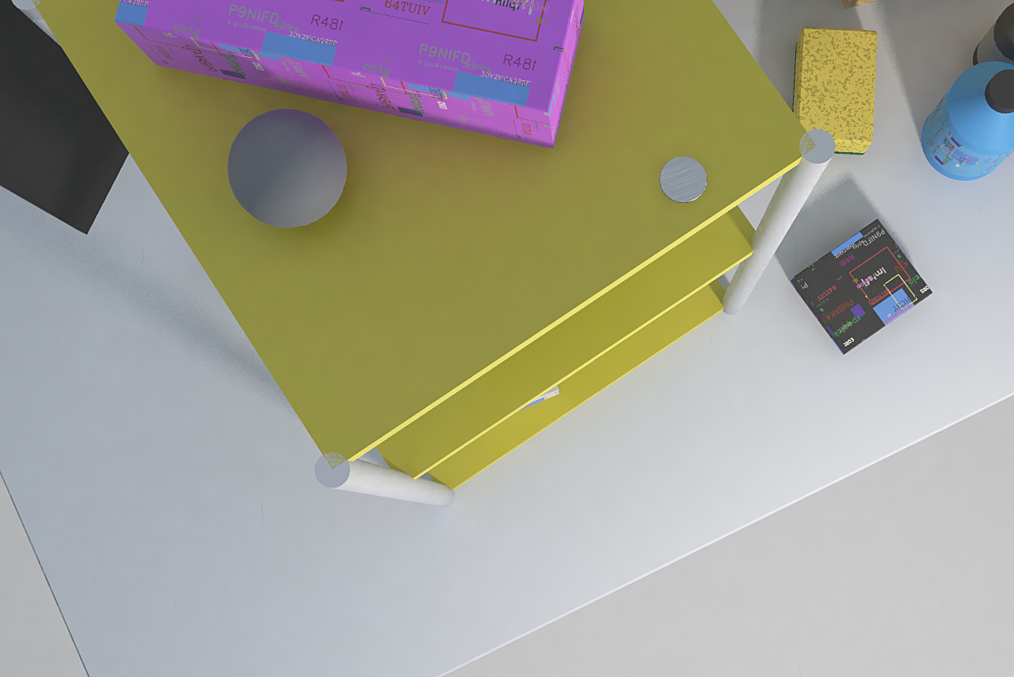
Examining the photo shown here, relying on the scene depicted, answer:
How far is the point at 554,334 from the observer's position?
3.273 ft

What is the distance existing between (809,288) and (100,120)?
564mm

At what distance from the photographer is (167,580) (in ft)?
4.144

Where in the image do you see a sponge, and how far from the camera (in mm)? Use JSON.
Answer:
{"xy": [836, 85], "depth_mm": 1239}

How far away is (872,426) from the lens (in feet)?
4.075

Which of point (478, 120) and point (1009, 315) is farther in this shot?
point (1009, 315)

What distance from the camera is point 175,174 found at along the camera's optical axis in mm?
766

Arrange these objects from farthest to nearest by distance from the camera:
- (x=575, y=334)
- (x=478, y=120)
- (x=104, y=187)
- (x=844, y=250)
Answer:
(x=844, y=250)
(x=104, y=187)
(x=575, y=334)
(x=478, y=120)

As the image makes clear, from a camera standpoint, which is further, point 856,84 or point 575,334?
point 856,84

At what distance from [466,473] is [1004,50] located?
541 mm

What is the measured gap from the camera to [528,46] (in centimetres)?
69.2

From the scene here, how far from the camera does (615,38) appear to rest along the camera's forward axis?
2.494 feet

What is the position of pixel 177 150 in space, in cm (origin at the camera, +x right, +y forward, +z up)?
(-16.6, 76.7, 9.4)

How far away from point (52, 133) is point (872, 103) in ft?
2.093

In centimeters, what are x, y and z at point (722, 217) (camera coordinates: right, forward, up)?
(14.1, 100.0, 7.9)

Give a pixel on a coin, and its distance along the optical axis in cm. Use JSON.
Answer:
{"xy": [683, 179], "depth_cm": 74.7}

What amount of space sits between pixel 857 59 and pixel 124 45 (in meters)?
0.672

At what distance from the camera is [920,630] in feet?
6.826

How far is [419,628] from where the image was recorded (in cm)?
124.5
